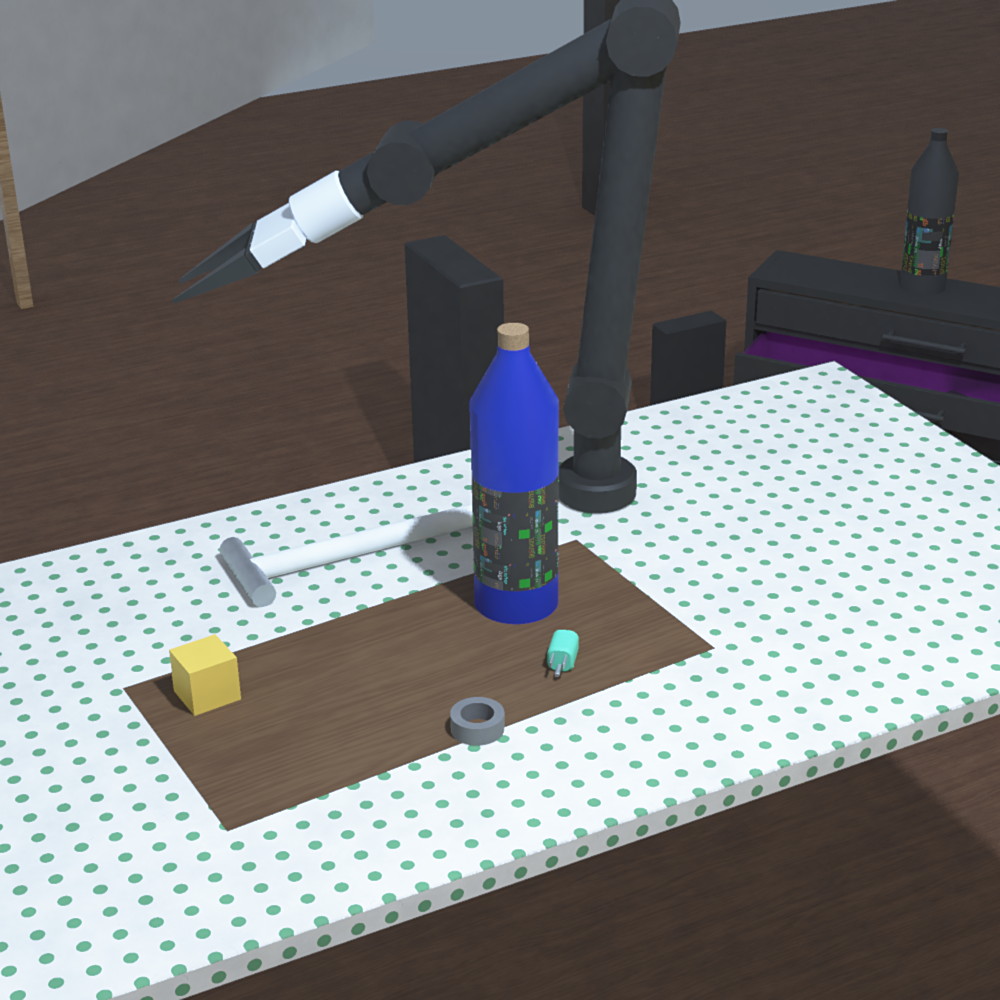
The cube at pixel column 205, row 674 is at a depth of 1.70 metres.
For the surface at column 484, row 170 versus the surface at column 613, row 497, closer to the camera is the surface at column 613, row 497.
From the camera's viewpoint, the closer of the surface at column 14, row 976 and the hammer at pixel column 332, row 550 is the surface at column 14, row 976.
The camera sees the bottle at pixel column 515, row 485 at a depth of 1.76 metres.
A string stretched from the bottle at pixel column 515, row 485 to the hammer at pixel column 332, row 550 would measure 0.27 metres.
